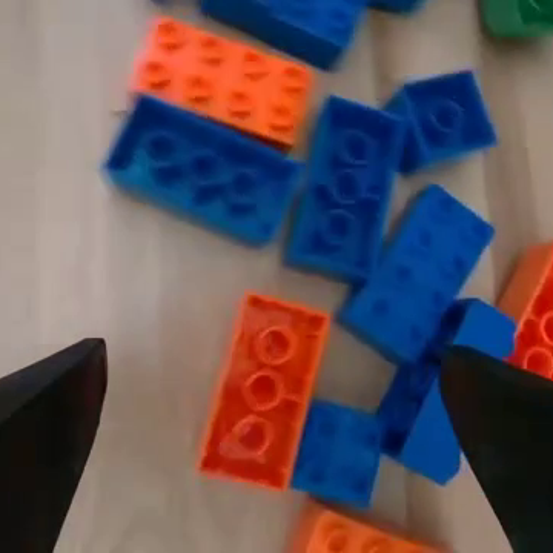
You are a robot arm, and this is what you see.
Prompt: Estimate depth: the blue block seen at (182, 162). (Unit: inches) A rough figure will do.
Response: 7 in

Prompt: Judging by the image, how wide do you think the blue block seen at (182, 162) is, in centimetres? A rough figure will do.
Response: 3 cm

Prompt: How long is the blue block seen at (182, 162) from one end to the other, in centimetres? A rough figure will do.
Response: 6 cm

